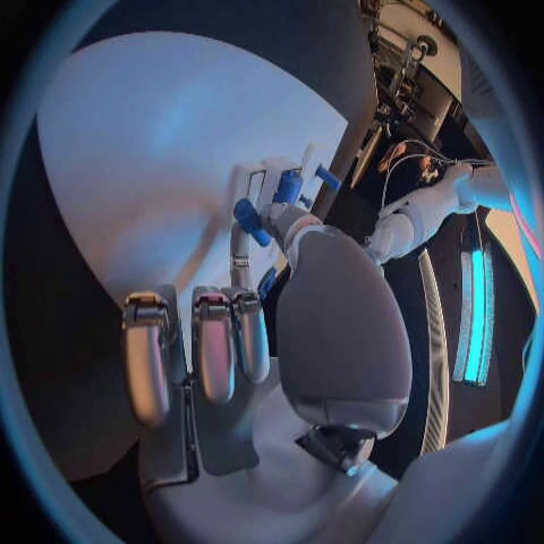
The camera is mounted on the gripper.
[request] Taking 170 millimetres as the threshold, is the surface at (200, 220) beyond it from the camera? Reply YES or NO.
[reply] NO
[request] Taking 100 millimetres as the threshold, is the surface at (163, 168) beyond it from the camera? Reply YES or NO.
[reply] NO
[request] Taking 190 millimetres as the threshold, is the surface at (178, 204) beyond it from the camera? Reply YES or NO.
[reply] NO
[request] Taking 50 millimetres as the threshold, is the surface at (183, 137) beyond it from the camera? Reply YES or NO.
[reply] YES
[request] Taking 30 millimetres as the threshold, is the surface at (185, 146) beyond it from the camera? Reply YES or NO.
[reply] YES
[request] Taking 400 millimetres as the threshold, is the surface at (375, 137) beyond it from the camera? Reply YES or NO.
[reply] YES
